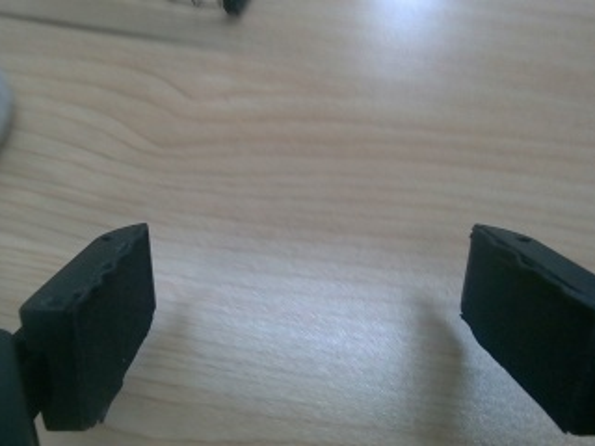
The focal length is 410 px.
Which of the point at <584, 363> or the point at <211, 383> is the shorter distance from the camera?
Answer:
That's the point at <584, 363>.
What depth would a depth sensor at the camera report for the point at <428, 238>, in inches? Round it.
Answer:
The camera is 5 inches from the point at <428, 238>.
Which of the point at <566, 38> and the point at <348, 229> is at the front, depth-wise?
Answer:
The point at <348, 229>.
